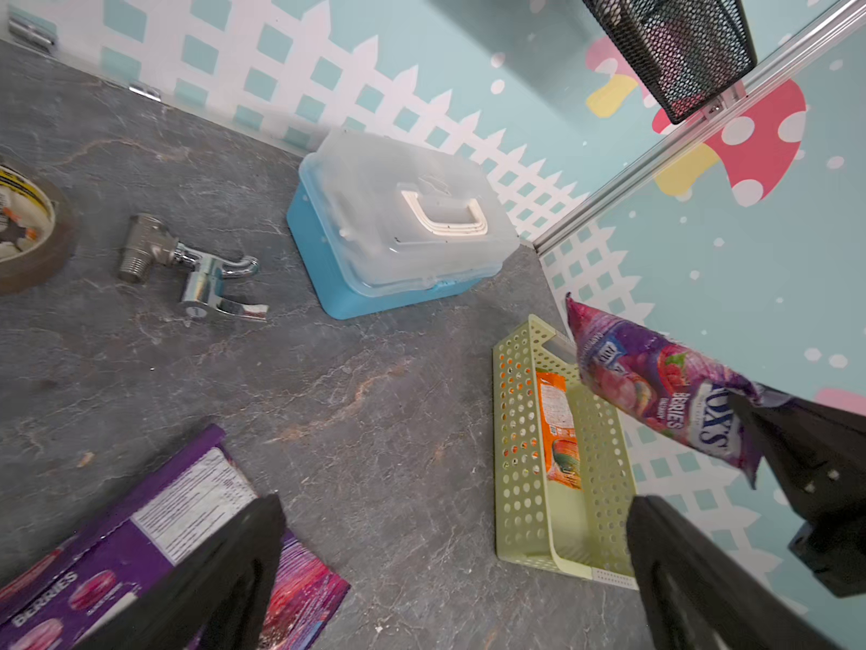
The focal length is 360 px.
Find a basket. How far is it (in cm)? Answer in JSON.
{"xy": [583, 524], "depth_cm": 52.3}
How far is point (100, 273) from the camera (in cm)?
28.0
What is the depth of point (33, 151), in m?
0.29
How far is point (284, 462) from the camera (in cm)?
30.7
